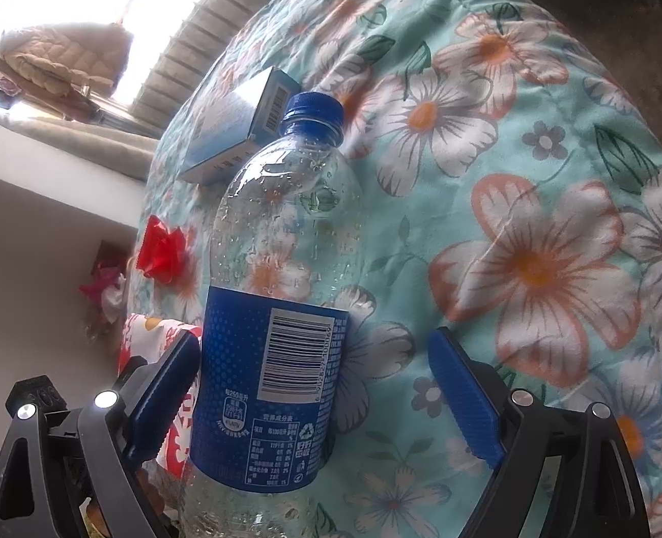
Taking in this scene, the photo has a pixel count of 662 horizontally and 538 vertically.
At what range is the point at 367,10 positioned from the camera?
0.17 metres

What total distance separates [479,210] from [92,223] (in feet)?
4.88

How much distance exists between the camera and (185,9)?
1.41m

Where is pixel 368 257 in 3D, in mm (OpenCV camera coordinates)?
(17, -5, 141)

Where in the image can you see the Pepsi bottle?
(272, 305)

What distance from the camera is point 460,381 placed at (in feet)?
0.28

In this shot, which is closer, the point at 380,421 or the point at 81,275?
the point at 380,421

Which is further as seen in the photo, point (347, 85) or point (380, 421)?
point (347, 85)

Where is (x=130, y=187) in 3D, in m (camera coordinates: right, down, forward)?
(-0.975, -0.389, 1.271)

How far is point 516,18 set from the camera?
103 millimetres

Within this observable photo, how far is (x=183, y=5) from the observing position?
137.8 cm

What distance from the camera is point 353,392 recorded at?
0.434ft

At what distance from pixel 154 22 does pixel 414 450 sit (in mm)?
2513

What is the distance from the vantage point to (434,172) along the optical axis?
0.12 m

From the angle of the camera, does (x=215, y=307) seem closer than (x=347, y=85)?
Yes

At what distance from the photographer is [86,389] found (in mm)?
1231

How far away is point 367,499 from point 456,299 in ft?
0.33

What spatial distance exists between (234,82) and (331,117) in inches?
9.28
